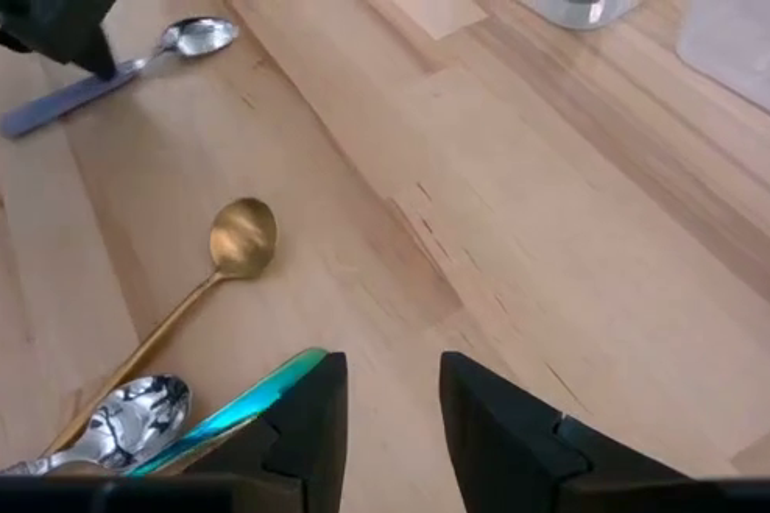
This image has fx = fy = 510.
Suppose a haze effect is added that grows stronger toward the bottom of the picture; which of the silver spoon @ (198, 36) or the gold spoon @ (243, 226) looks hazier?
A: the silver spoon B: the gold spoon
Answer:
B
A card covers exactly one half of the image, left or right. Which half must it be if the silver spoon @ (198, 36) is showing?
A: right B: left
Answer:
A
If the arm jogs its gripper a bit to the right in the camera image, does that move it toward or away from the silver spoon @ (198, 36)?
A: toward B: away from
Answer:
B
